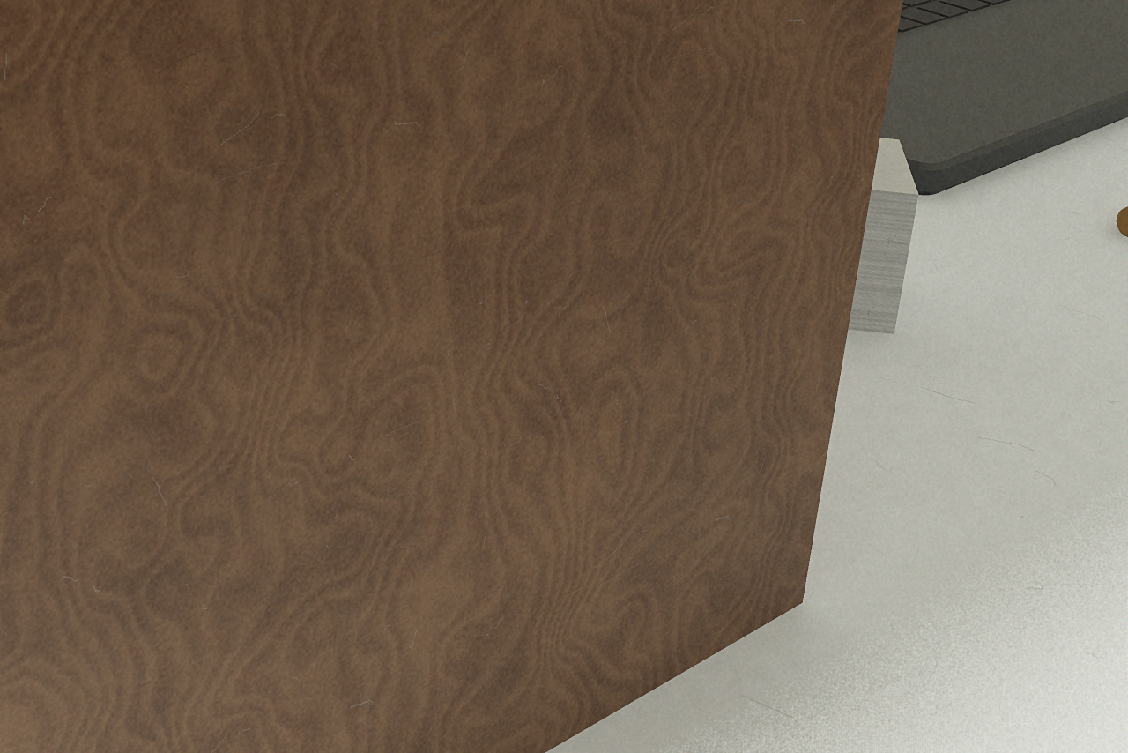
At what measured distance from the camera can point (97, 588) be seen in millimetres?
365

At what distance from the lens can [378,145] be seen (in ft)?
1.247

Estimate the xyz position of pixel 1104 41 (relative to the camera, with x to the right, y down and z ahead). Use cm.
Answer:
(22.9, -14.2, 99.5)

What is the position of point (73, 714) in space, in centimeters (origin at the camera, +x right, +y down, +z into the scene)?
(-7.7, 5.3, 37.0)

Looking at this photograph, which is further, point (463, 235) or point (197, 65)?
point (463, 235)

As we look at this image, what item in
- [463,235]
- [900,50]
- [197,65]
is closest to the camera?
[197,65]

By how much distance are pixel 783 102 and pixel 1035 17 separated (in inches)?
22.80

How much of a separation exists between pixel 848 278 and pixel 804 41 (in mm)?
67

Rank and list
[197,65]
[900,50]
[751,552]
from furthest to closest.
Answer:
[900,50], [751,552], [197,65]

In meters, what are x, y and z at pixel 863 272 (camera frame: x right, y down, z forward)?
(0.089, -0.031, 0.702)

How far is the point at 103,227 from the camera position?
0.339 m

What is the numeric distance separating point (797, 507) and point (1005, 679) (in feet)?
0.200

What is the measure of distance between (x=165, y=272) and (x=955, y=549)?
28.9 centimetres

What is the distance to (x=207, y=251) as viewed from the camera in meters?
0.358

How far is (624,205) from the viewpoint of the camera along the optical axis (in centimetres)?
44.1

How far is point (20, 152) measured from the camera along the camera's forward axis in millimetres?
323

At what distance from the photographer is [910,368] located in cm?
68.8

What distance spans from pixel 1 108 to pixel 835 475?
0.341 m

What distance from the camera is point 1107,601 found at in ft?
1.874

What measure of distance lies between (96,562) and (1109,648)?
27.7cm

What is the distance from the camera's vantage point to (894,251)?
69.9 cm

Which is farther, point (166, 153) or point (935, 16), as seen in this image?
point (935, 16)

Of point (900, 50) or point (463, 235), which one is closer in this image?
point (463, 235)
